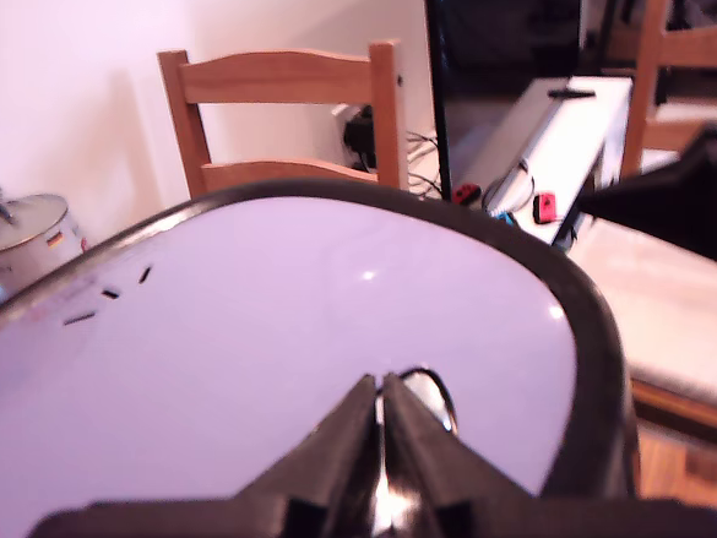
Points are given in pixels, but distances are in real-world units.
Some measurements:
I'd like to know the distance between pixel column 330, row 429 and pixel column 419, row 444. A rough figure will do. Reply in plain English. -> My estimate is 17 mm.
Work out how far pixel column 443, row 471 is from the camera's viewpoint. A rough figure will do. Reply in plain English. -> I'd say 86 mm.
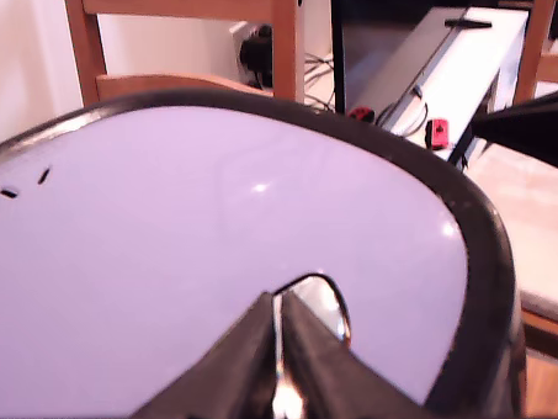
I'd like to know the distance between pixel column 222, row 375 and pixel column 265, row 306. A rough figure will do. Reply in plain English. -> My estimate is 30 mm.
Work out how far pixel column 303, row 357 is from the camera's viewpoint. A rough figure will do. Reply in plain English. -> I'd say 100 mm.
